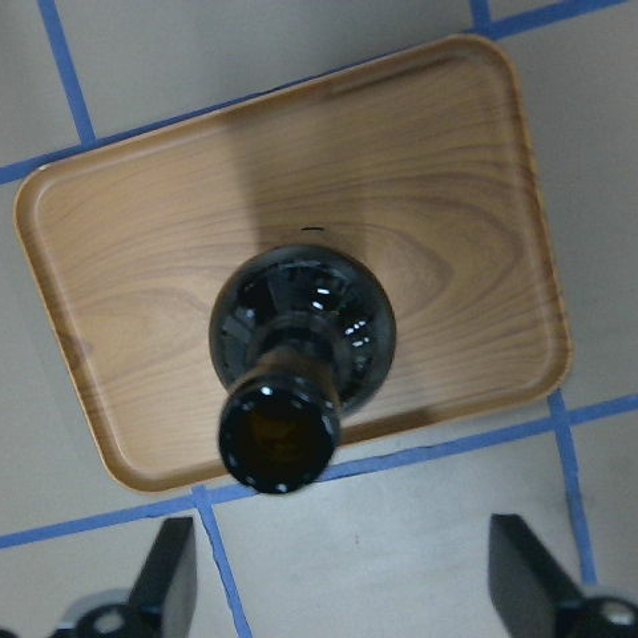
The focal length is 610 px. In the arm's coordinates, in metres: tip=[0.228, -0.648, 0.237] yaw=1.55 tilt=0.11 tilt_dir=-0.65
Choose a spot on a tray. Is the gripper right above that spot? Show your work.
Tray: at (423, 200)
Where the gripper would land: (336, 338)
Error right in the picture ≈ 0.051 m
Error up in the picture ≈ 0.087 m
Picture right, in the arm's axes = (cos(yaw), sin(yaw)) = (cos(1.55), sin(1.55)) = (0.021, 1.000)
Picture up, in the arm's axes = (-sin(yaw), cos(yaw)) = (-1.000, 0.021)
Move = error right × picture right + error up × picture up = 0.051 × (0.021, 1.000) + 0.087 × (-1.000, 0.021) = (-0.086, 0.053) m
Goal = tip + move = (0.228, -0.648) + (-0.086, 0.053) = (0.142, -0.595) m
Length of the move = √((-0.086)² + 0.053²) = 0.101 m
Lined up (within 0.02 m)? 0.101 ≥ 0.02, so no
